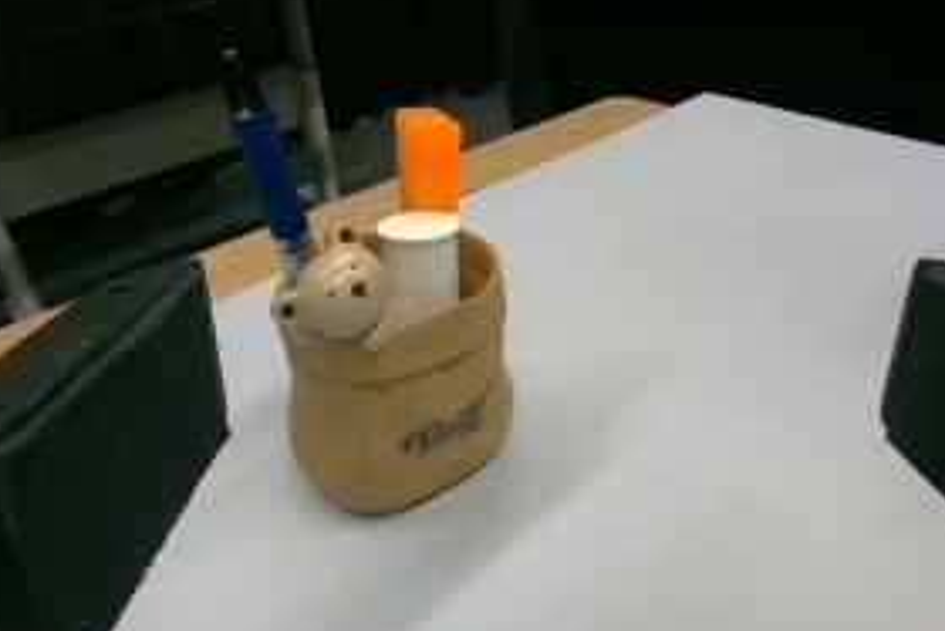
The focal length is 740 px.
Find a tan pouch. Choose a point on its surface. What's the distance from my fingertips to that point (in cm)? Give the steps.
Where the fingertips would meet: at (564, 338), depth ~ 11.2 cm
Tan pouch: at (403, 409), depth ~ 23.8 cm
Ahead = object depth - fingertip depth = 23.8 - 11.2 = 12.6 cm
Right of the fingertips ~ -4.1 cm
Down from the fingertips ~ 2.5 cm
Total distance = sqrt(ahead**2 + right**2 + down**2) = sqrt(12.6**2 + (-4.1)**2 + 2.5**2) = 13.5 cm
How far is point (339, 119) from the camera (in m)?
2.40
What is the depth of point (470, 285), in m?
0.28
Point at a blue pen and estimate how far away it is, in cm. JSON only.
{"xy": [254, 119], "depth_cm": 19.2}
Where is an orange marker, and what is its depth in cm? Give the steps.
Location: (426, 129)
Opposite edges: (399, 160), (457, 160)
Apparent size = 457 - 399 = 58 px
Actual size ~ 1.9 cm
Depth = focal length * actual size / apparent size = 740 * 1.9 / 58 = 24.2 cm
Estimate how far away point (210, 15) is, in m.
1.98
